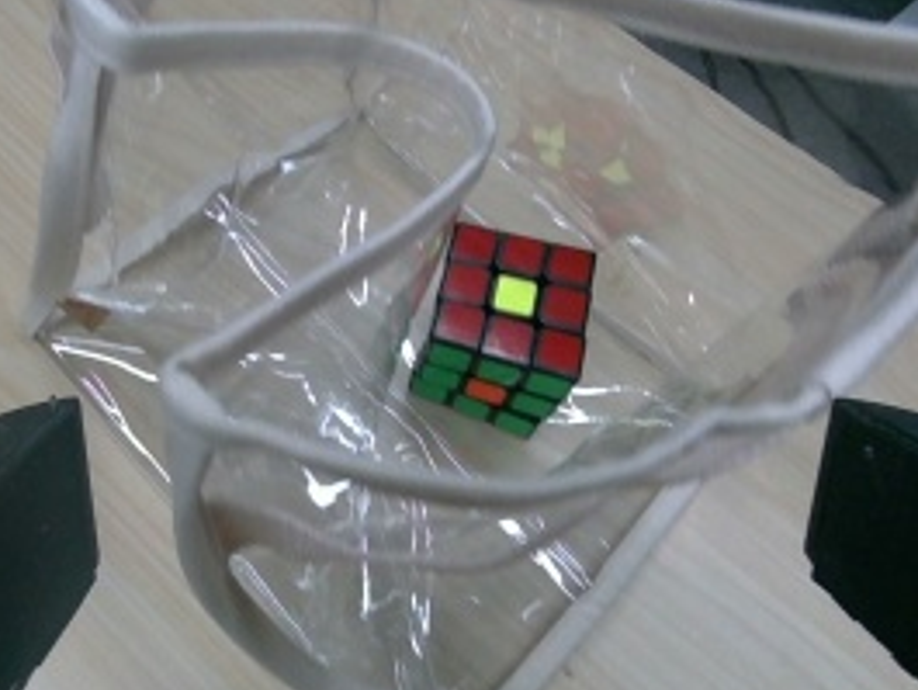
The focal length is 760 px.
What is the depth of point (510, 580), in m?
0.289
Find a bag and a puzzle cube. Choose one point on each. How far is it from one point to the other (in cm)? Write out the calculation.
Bag: pixel (330, 105), depth ≈ 39.6 cm
Puzzle cube: pixel (500, 365), depth ≈ 27.3 cm
Gap across the image ≈ 15.4 cm
Depth gap = 39.6 − 27.3 = 12.3 cm
Total distance = √(gap across the image² + depth gap²) = √(15.4² + 12.3²) = 19.7 cm
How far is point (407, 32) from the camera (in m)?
0.425
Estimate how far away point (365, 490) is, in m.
0.300
